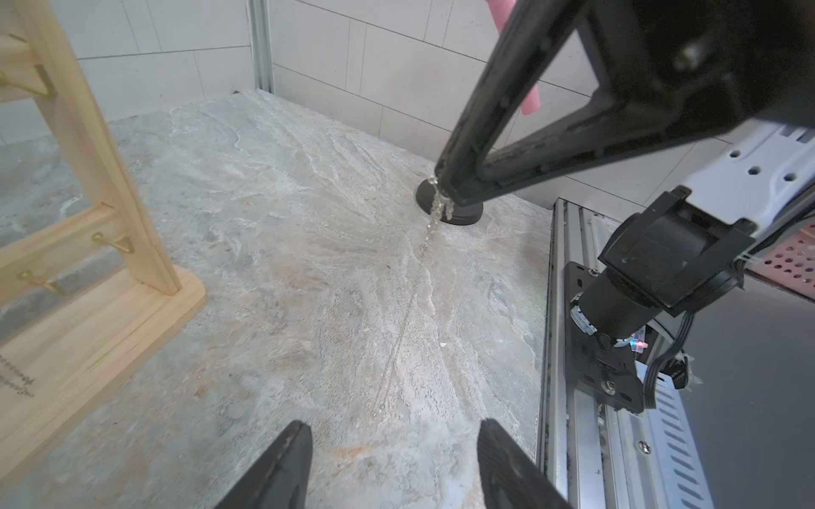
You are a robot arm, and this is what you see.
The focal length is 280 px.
- lateral gap from the fingertips to the brass hook at [123, 246]: Left 196mm
- the brass hook at [123, 246] vertical displacement from gripper boresight, wrist camera: Up 8mm
- axial distance tip to the brass hook at [123, 246]: 127mm
